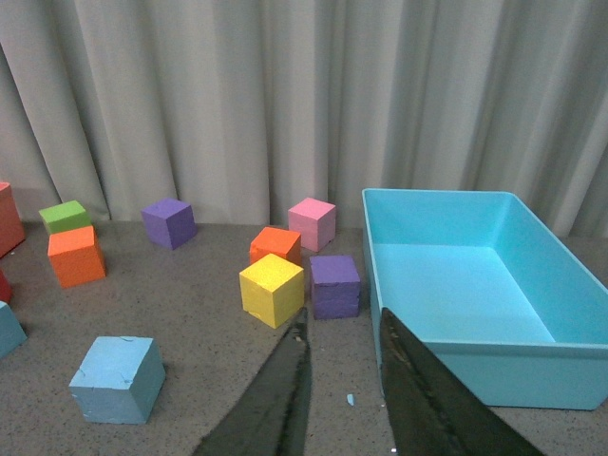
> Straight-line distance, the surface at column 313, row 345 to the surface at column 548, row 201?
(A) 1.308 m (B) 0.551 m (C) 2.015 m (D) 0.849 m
(B)
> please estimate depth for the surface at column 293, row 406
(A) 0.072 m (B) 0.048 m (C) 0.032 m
(A)
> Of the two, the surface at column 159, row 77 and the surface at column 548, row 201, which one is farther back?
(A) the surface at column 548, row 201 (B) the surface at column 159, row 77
(A)
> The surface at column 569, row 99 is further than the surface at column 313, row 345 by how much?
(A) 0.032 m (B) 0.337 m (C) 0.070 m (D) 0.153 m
(D)
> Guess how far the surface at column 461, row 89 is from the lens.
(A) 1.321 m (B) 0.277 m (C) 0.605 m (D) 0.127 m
(C)
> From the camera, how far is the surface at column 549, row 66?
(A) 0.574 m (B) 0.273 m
(A)
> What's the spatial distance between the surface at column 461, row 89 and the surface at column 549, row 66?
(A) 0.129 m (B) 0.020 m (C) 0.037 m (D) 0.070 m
(A)
